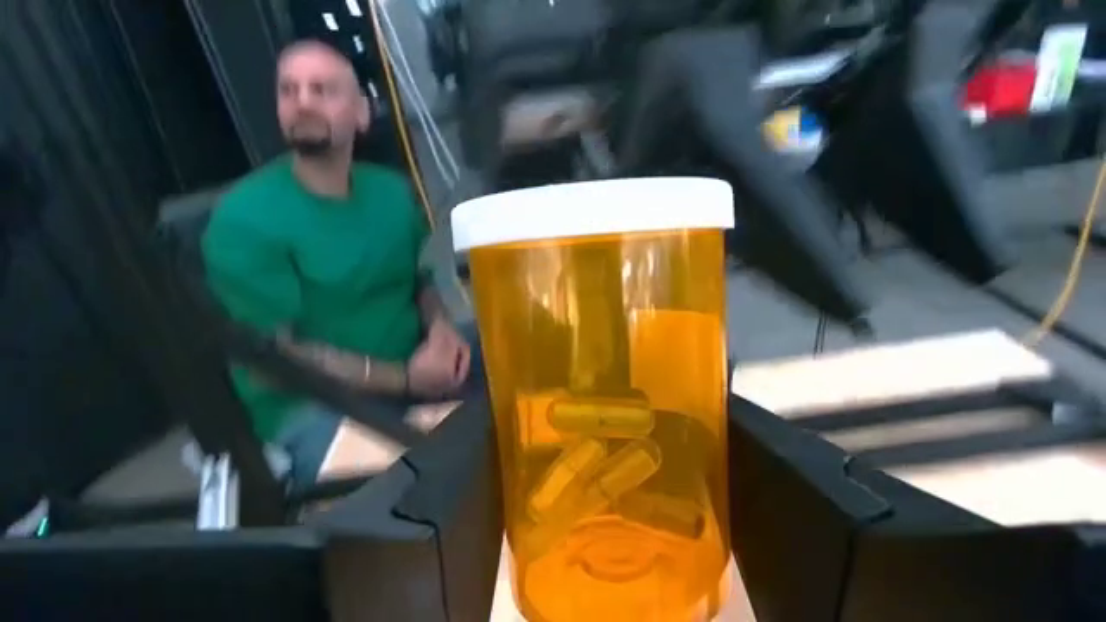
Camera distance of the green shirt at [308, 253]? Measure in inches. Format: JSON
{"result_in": 37.8}
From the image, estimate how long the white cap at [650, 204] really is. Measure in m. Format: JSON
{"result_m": 0.041}
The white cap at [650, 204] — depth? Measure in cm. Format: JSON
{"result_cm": 7.3}
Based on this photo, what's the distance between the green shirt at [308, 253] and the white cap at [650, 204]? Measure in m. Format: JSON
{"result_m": 0.998}
